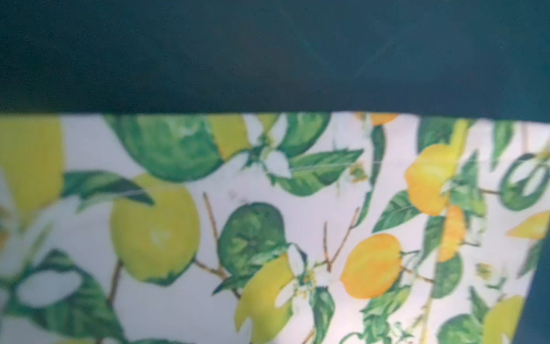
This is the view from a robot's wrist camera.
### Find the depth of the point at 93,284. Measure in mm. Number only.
59

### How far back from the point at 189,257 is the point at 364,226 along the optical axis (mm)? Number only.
27

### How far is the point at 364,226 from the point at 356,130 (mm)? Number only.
28

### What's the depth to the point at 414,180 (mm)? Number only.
103

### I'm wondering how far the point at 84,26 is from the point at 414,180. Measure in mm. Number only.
99

